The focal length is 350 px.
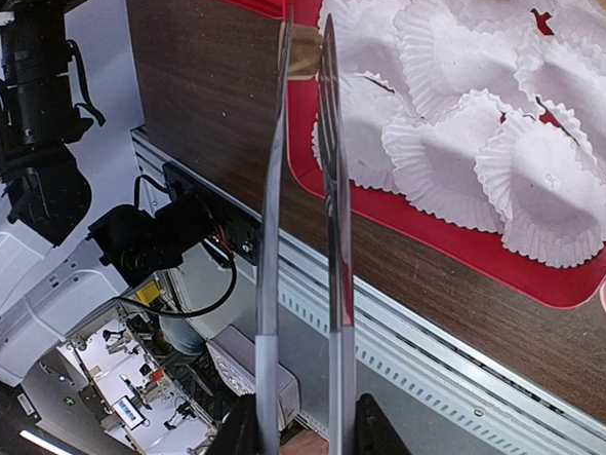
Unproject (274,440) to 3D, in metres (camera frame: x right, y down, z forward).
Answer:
(-0.007, 0.053, 0.076)

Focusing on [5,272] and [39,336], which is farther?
[39,336]

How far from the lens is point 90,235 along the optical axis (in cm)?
34.4

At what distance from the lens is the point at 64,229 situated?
257 millimetres

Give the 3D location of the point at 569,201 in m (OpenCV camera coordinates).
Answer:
(0.144, -0.013, 0.150)

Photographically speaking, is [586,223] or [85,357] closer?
[586,223]

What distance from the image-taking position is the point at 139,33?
14.25 inches

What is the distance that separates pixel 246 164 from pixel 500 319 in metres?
0.273

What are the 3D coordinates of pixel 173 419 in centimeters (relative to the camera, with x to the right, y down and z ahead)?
(-134.8, 201.2, 310.1)

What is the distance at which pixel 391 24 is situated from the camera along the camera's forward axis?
0.509ft

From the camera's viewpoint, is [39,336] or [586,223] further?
[39,336]

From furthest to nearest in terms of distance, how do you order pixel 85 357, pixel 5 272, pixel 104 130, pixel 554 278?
pixel 85 357
pixel 104 130
pixel 5 272
pixel 554 278

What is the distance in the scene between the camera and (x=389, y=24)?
0.156m

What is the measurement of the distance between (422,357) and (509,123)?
242 millimetres

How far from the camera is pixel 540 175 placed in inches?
6.10

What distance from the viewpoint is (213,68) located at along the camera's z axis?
304 millimetres

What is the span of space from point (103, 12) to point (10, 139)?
0.297 metres

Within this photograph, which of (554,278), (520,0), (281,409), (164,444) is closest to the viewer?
(520,0)

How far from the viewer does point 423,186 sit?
0.190 metres

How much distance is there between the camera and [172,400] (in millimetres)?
3216

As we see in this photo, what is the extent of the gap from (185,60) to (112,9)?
0.204m

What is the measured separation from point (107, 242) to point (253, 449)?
0.330 metres

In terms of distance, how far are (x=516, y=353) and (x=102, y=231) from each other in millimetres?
422
